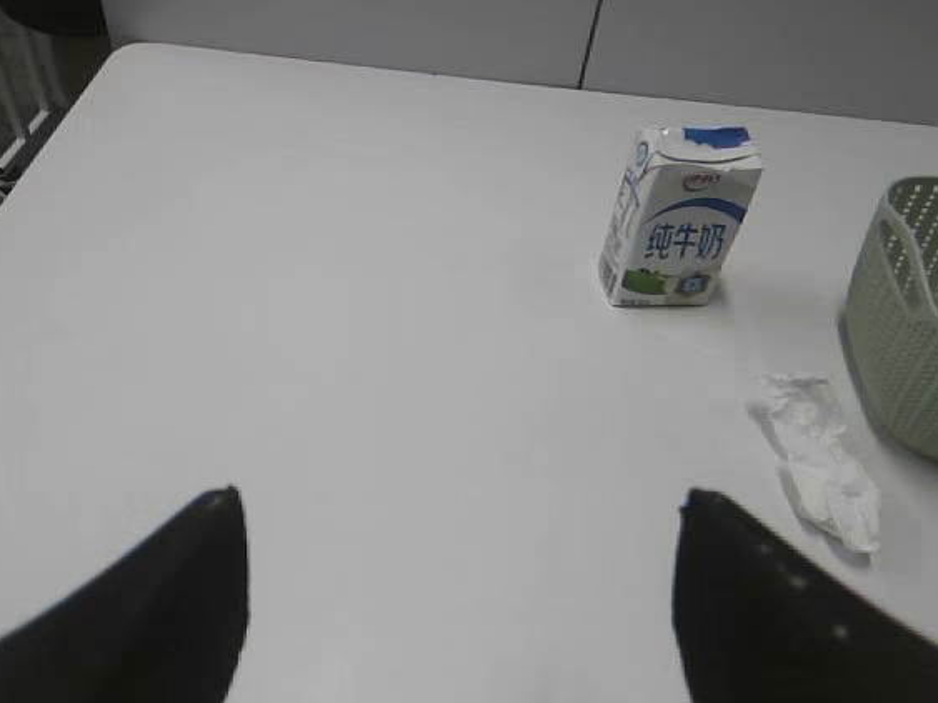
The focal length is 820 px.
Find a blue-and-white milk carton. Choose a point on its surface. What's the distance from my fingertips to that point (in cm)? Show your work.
Where the fingertips would meet: pixel (461, 555), depth: about 12.0 cm
Blue-and-white milk carton: pixel (677, 219), depth: about 47.3 cm
Forward = object depth - fingertip depth = 47.3 - 12.0 = 35.3 cm
Right of the fingertips: about 13.1 cm
Down from the fingertips: about -9.9 cm
Distance = sqrt(forward^2 + right^2 + down^2) = sqrt(35.3^2 + 13.1^2 + (-9.9)^2) = 38.9 cm
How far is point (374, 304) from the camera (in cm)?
50.6
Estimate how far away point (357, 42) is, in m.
0.70
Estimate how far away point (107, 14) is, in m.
0.69
